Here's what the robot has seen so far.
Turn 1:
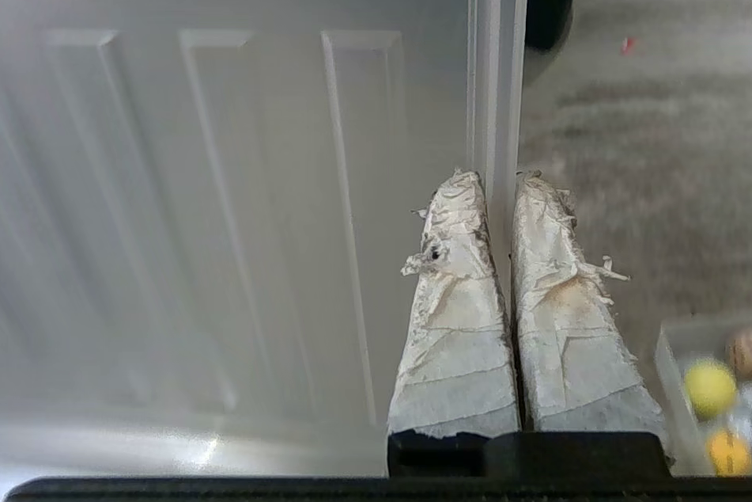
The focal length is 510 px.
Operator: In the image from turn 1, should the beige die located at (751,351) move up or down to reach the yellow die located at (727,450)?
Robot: down
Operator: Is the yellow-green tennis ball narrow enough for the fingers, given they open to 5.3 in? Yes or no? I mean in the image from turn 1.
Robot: yes
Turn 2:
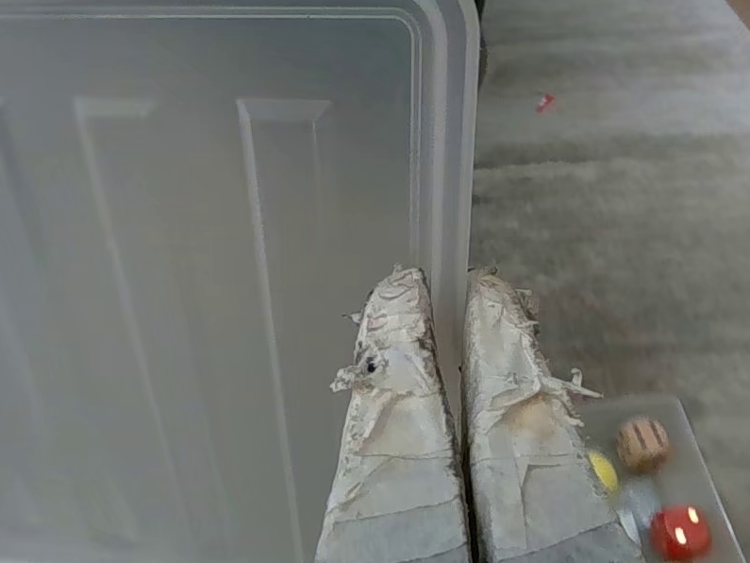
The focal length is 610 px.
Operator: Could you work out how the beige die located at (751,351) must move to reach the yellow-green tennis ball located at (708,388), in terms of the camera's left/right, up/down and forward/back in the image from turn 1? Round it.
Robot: 3 in left, 2 in down and 1 in back
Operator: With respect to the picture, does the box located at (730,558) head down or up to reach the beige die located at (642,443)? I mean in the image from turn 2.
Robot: up
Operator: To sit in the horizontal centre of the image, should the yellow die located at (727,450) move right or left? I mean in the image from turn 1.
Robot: left
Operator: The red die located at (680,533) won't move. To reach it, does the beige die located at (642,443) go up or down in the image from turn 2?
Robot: down
